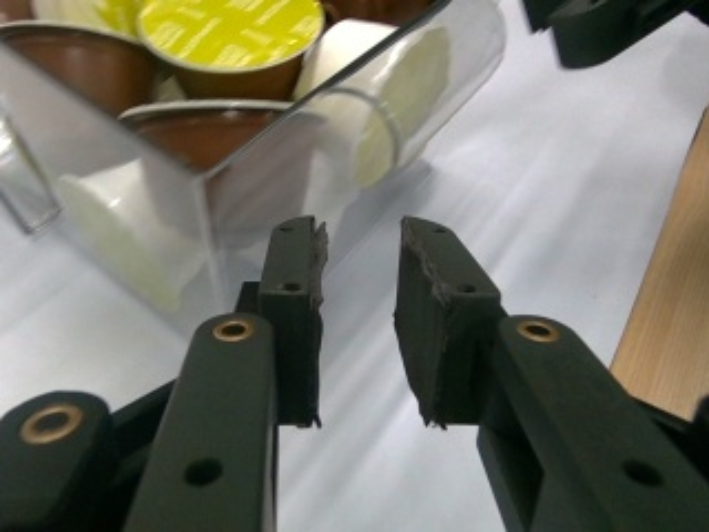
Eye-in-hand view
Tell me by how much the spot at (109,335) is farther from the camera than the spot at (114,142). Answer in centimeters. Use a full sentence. The depth gap between the spot at (114,142) and the farther spot at (109,335) is 7.0 centimetres.
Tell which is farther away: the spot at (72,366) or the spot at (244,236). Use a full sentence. Measured from the camera, the farther of the spot at (72,366) and the spot at (244,236) is the spot at (72,366).
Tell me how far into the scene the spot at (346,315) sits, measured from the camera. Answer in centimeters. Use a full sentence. The distance between the lens and the spot at (346,315) is 18.3 centimetres.
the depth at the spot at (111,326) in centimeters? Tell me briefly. The depth of the spot at (111,326) is 17.0 centimetres.
